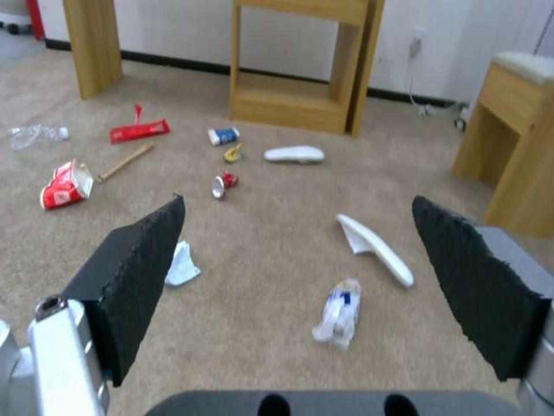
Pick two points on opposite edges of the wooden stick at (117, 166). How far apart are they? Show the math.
Actual span ≈ 22.6 cm
Endpoints: (98, 180), (151, 144)
Apparent span = √((151 − 98)² + (180 − 144)²) = 64 px
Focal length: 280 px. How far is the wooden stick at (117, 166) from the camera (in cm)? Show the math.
Depth = focal length × actual span ÷ apparent span = 280 × 22.6 ÷ 64 = 98.9 cm
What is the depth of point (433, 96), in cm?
194.2
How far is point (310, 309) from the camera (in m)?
0.647
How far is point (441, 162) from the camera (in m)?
1.321
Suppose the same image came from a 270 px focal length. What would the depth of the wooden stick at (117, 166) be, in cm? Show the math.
Depth = focal length × actual span ÷ apparent span = 270 × 22.6 ÷ 64 = 95.3 cm
